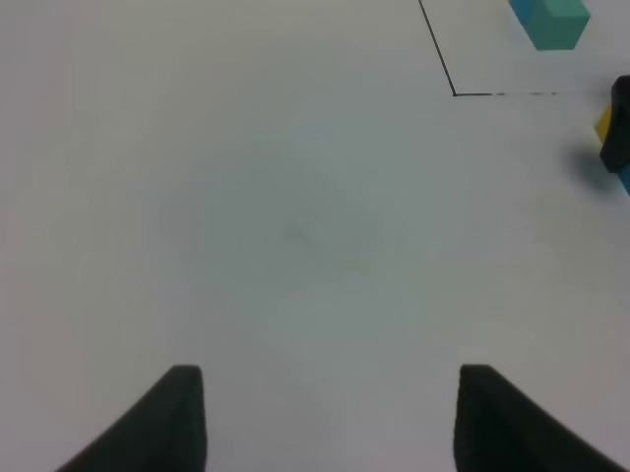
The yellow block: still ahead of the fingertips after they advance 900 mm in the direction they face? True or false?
False.
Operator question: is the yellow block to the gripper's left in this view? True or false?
False.
